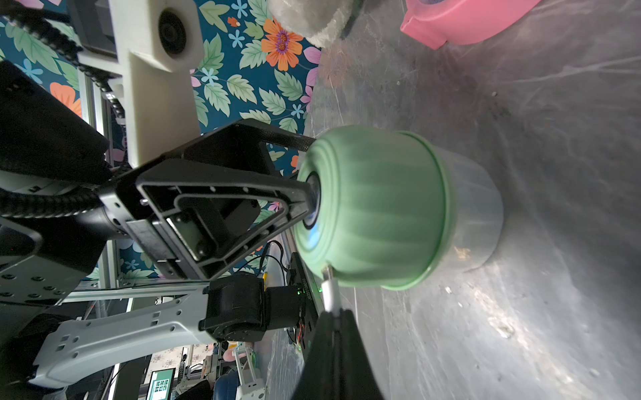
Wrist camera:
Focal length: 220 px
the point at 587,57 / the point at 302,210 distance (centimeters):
15.8
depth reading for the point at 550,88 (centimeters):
12.2
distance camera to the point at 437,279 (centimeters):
17.2
